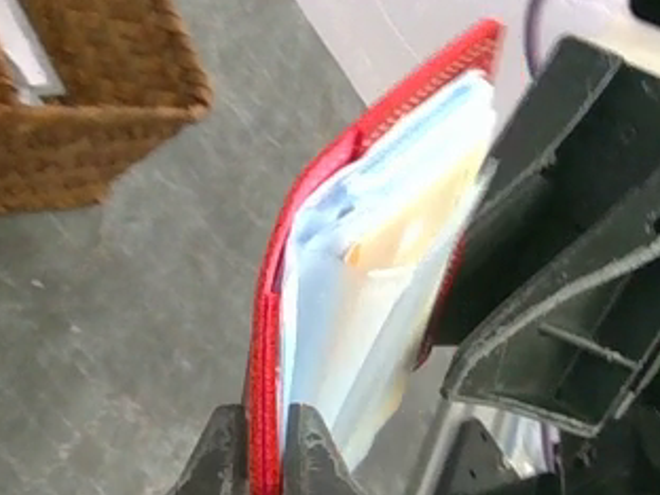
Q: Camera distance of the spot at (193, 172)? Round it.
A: Maybe 49 centimeters.
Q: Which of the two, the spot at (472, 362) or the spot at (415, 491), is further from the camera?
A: The spot at (415, 491) sits farther back.
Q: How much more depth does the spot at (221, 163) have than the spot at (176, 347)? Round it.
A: By about 10 centimeters.
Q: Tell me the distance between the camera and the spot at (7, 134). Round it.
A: About 29 centimeters from the camera.
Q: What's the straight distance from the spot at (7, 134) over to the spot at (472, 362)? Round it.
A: Around 17 centimeters, point to point.
